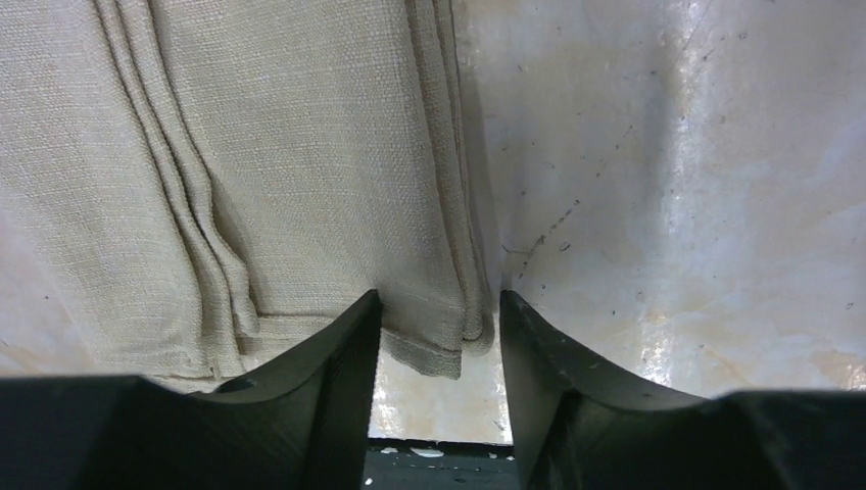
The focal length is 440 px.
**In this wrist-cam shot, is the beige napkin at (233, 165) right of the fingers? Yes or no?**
No.

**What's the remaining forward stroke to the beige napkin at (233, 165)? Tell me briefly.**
To be level with the beige napkin at (233, 165), the gripper must still advance 1 inch.

